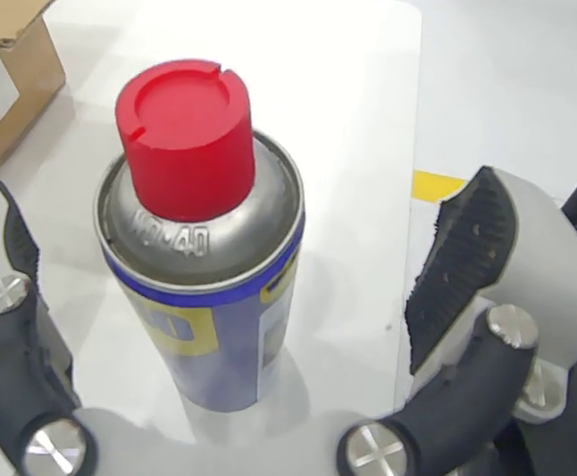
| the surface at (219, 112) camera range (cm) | 9.3 |
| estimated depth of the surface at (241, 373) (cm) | 18.2 |
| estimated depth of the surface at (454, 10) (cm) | 162.5 |
